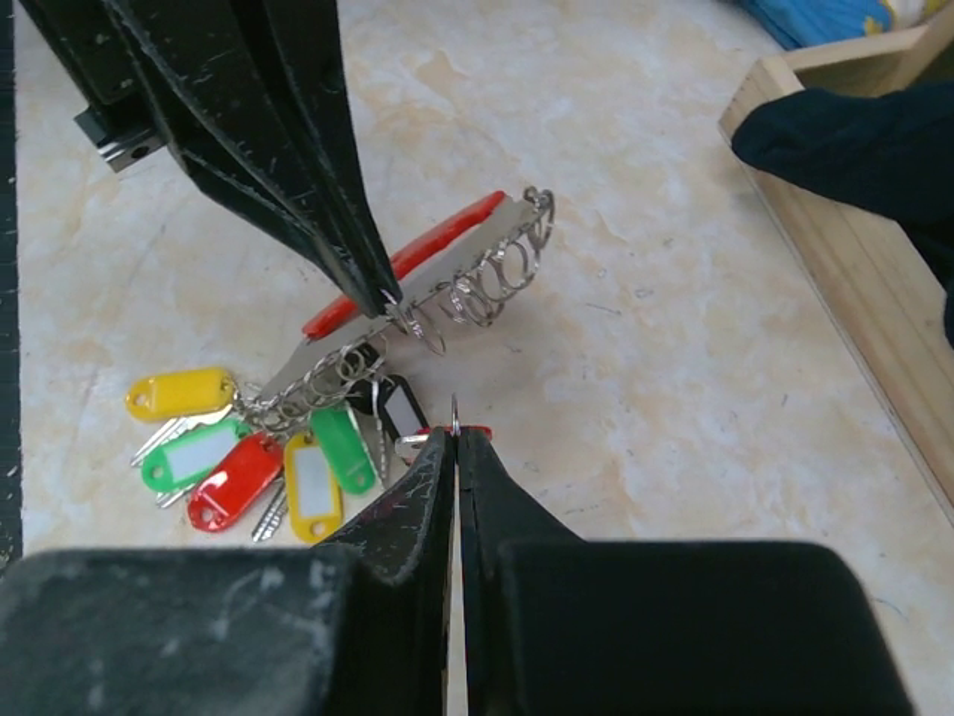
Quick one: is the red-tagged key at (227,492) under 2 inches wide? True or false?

true

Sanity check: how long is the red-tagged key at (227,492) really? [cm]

4.7 centimetres

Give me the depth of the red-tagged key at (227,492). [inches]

9.7 inches

